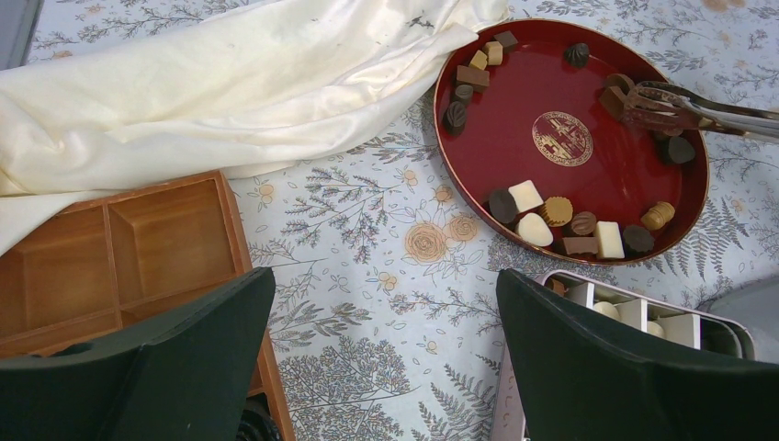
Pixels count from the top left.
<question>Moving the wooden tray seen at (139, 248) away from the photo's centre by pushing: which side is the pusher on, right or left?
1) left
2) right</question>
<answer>2)</answer>
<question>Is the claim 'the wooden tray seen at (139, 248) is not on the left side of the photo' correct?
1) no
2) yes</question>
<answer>1)</answer>
